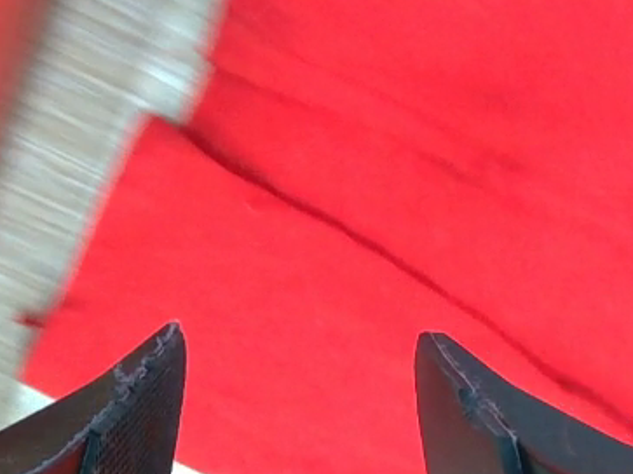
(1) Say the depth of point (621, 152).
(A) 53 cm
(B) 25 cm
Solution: (B) 25 cm
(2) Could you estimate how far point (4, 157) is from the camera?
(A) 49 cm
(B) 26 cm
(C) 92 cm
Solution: (B) 26 cm
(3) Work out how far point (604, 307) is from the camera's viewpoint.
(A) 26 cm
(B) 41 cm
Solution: (A) 26 cm
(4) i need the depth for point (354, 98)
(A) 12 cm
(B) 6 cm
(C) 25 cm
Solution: (C) 25 cm
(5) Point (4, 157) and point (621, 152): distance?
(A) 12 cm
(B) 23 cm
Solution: (B) 23 cm
